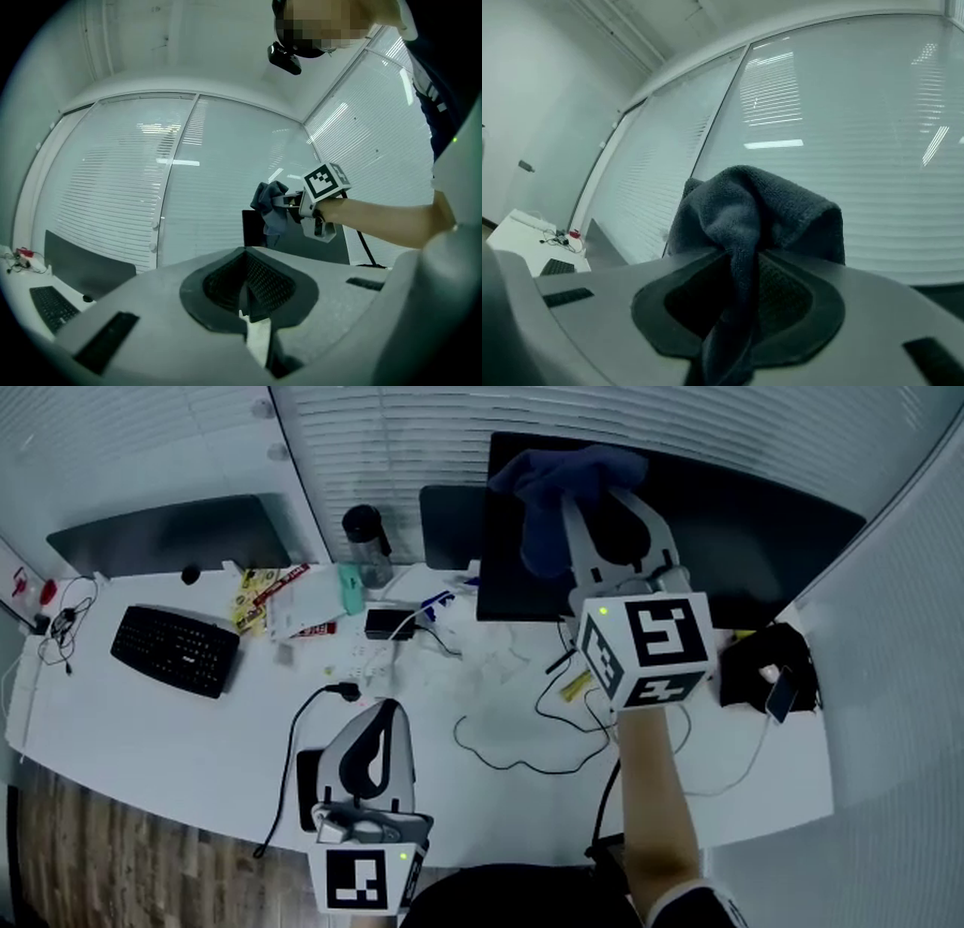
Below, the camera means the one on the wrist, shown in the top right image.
Of the cloth at pixel (751,215) and the spot at (647,250), the one farther from the camera is the spot at (647,250).
Between the cloth at pixel (751,215) and the spot at (594,190), the distance is 181.2 cm.
The distance between the lens and the spot at (623,256) is 65.9 cm.
The camera is separated from the spot at (599,108) by 203.2 cm.
In this image, the depth of the spot at (650,258) is roughly 57.0 cm.
In this image, the depth of the spot at (594,190) is roughly 139.7 cm.
From the look of it, the spot at (691,157) is 66.0 cm from the camera.
